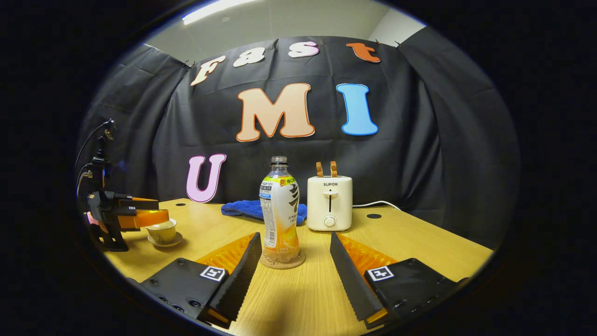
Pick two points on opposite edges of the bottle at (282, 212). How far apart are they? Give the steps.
Real size: about 5.5 cm
Edge pixels: (262, 213), (297, 212)
Size in the image = sqrt((297 - 262)^2 + (213 - 212)^2) = 35 px
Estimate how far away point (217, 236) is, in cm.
33.1
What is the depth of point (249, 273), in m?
0.09
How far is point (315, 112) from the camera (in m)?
0.65
